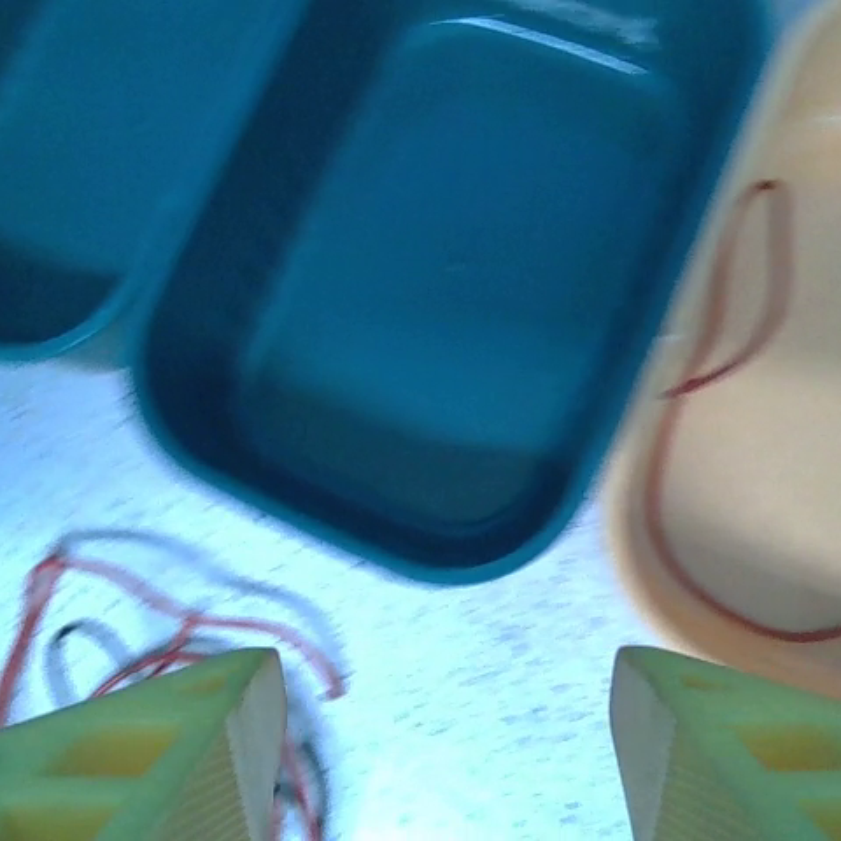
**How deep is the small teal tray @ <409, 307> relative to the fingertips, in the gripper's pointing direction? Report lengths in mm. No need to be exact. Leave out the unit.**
211

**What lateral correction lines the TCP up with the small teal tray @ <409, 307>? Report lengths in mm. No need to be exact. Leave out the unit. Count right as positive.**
-14

